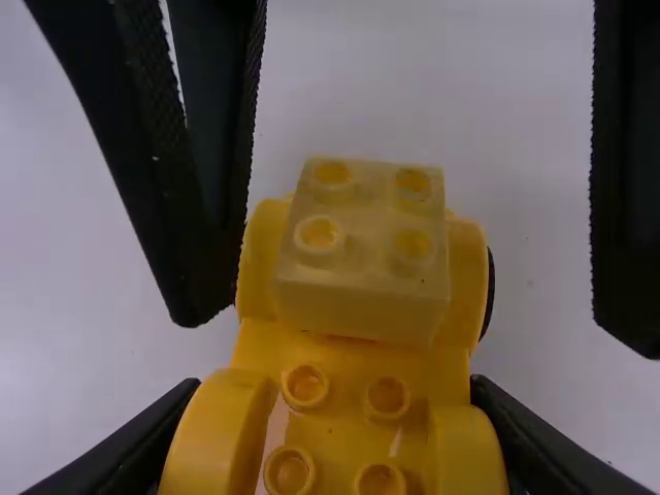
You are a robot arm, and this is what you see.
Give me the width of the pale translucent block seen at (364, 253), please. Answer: Approximately 3.2 cm.
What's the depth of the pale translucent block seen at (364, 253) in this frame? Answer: Approximately 7.8 cm.
